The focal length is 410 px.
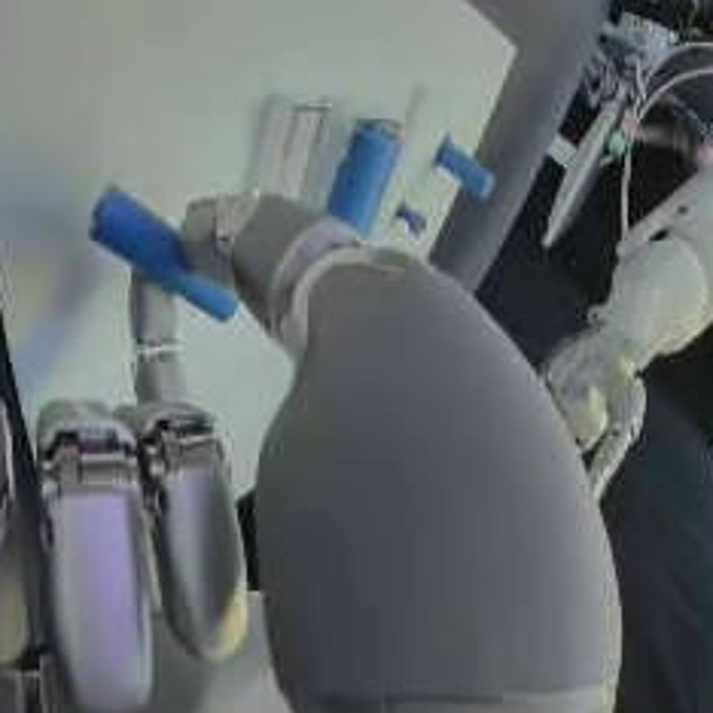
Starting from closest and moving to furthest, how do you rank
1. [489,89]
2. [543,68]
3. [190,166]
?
[190,166], [489,89], [543,68]

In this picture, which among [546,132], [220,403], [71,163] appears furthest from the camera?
[546,132]

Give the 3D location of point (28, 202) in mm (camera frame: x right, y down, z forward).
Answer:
(-96, -39, 92)

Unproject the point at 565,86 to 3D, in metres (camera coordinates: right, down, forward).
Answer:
(0.348, -0.332, 0.570)

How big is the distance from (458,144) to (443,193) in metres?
0.040

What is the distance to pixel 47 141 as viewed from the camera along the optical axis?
0.289ft

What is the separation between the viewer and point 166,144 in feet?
0.409

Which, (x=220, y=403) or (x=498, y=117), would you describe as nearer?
(x=220, y=403)

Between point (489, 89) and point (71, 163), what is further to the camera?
point (489, 89)

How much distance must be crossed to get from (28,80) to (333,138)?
0.437 ft

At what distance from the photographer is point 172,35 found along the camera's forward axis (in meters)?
0.104

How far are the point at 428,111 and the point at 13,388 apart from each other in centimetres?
27.4

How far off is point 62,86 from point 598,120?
1.800 metres

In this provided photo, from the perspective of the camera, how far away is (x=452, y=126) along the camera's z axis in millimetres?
306

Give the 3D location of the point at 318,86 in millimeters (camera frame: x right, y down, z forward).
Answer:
(-13, -98, 171)

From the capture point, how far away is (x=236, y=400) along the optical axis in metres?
0.264

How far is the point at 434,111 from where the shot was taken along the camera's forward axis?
27.0 cm

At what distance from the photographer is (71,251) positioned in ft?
0.372

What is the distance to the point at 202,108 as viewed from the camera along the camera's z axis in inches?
5.07

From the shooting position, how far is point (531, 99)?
0.451 metres

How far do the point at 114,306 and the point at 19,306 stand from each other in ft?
0.134

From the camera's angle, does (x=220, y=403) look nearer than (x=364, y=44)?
No

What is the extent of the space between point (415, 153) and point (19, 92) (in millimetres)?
246
